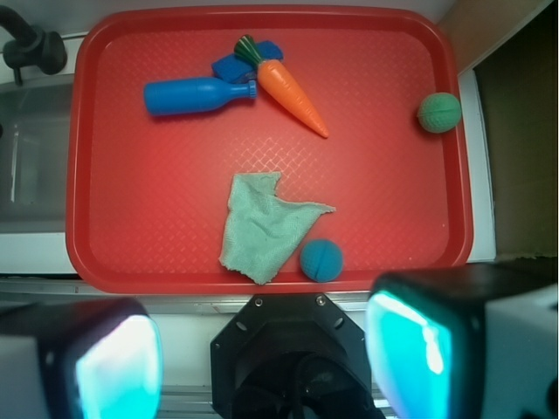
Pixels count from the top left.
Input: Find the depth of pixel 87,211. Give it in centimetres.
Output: ~29.2 cm
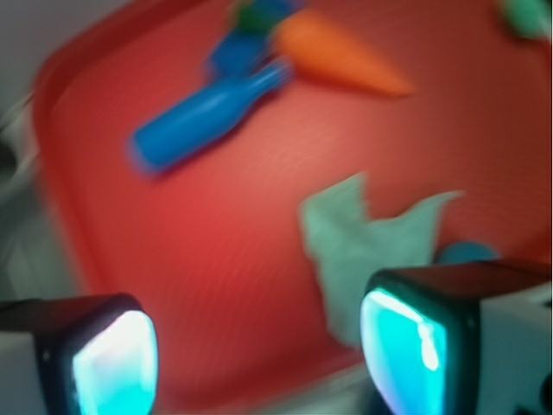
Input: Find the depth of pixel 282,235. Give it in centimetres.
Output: ~21.1 cm
